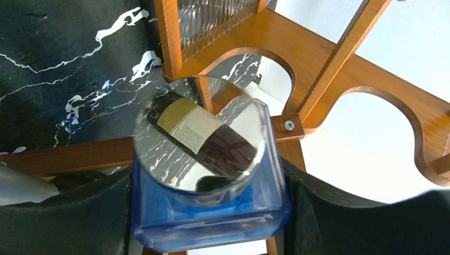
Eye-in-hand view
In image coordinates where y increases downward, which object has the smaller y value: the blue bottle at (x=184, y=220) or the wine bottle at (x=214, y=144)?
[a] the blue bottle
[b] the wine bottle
[b] the wine bottle
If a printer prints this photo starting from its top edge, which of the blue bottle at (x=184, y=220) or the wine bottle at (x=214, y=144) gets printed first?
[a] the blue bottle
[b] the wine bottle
[b] the wine bottle
